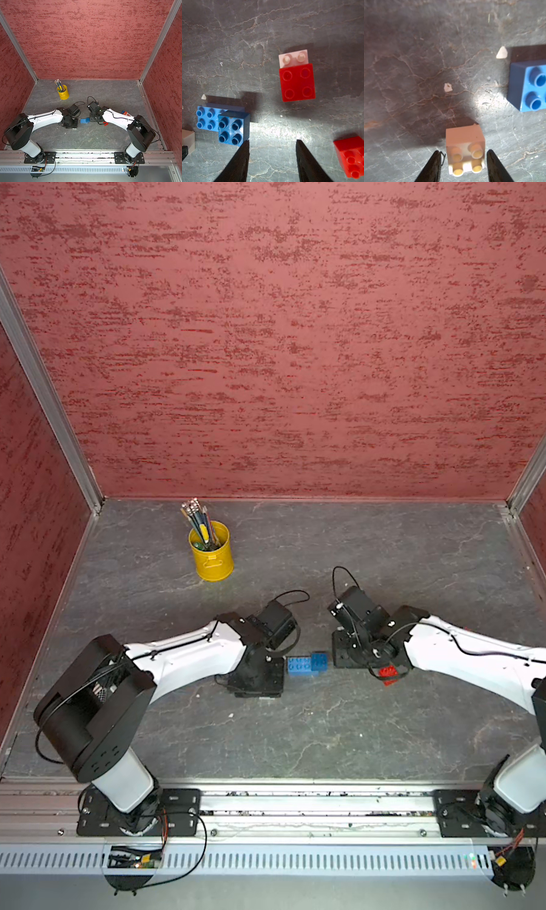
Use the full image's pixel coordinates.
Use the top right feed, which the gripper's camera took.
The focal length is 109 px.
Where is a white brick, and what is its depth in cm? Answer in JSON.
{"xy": [464, 145], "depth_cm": 8.5}
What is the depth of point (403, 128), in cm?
9.4
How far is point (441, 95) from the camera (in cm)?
8.8
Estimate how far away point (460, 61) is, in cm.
8.1
